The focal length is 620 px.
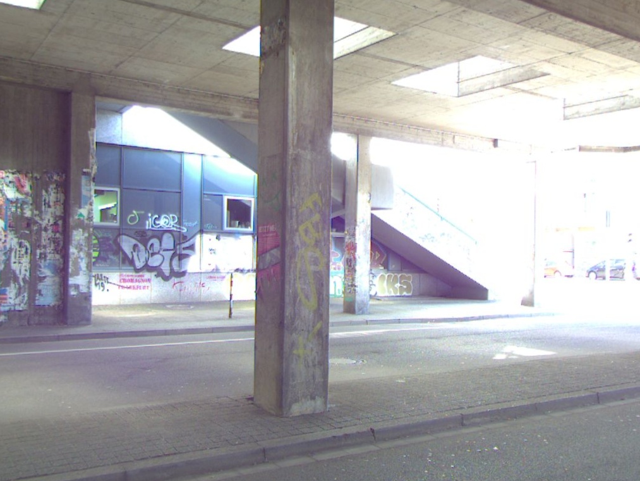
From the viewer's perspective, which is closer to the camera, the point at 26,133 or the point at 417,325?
the point at 26,133

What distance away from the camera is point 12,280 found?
1153cm

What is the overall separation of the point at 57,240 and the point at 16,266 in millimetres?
887

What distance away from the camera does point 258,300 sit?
5.43 meters

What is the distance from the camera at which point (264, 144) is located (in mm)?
5375

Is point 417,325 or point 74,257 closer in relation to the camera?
point 74,257

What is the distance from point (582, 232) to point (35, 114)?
51.5 m

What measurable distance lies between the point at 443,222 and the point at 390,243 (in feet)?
6.24

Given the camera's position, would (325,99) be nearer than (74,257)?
Yes

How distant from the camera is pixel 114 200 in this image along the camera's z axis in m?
16.0

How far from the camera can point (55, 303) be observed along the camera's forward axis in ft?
39.3

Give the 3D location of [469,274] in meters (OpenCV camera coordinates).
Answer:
(4.96, 1.10, 21.08)

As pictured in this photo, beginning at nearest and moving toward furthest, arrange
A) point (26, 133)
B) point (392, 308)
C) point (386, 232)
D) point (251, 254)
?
point (251, 254) < point (26, 133) < point (392, 308) < point (386, 232)

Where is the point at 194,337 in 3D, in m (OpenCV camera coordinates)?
(-2.21, 1.62, 10.74)

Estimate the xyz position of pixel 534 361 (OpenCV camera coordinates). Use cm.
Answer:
(274, 149, 814)

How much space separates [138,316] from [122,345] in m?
3.50

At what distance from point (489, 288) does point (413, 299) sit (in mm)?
3994

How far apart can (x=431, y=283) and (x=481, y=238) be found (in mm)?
3023

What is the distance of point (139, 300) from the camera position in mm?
16071

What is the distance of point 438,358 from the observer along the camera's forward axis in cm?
880

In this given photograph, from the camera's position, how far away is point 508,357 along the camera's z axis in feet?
27.5

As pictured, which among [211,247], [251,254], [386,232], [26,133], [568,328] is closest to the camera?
[251,254]

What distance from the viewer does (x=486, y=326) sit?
13.3 meters
